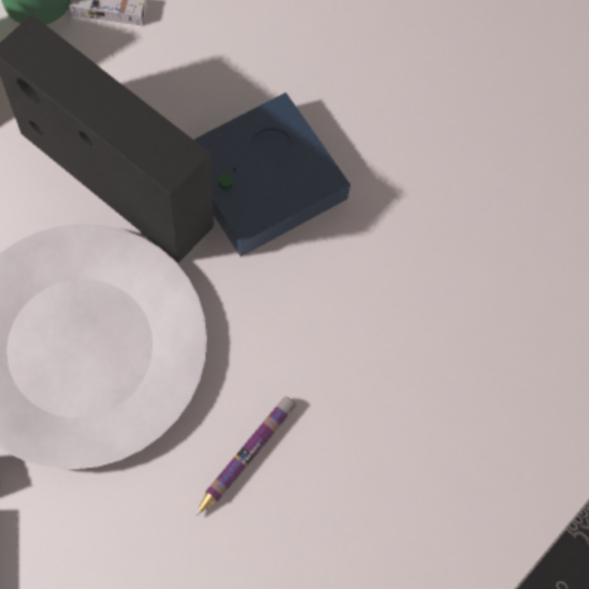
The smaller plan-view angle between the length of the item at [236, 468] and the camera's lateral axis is 52°.
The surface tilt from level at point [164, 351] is 19°.
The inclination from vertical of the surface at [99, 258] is 72°.
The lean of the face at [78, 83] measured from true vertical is 90°.
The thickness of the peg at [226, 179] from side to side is 1.4 centimetres.
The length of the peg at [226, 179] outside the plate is 0.9 centimetres.
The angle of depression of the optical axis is 69°.
